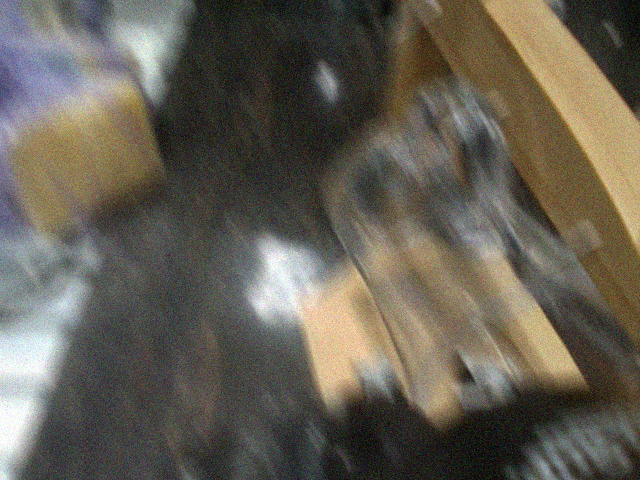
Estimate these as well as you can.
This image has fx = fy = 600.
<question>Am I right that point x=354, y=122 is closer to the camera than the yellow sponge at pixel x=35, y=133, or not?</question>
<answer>no</answer>
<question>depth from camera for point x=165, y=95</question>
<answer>0.541 m</answer>
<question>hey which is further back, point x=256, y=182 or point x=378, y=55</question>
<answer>point x=378, y=55</answer>
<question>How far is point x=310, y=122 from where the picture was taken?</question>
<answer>0.517 m</answer>
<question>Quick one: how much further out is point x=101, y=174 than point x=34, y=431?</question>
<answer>0.071 m</answer>
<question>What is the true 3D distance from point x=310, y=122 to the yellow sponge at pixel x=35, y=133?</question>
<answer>0.225 m</answer>
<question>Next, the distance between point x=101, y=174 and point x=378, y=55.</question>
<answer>0.300 m</answer>
